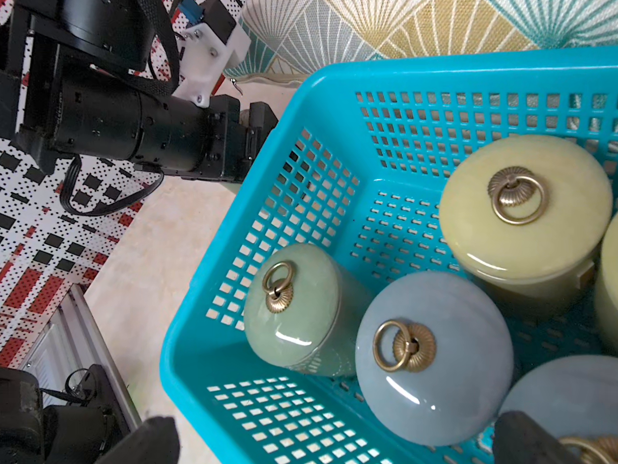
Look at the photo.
Sliding the camera sideways to get the olive canister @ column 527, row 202 out of the shot quickest, which way should it move, left or right? left
Measuring sideways from the olive canister, which edge of the frame, right or left, could a ruler reach only in the longest distance? left
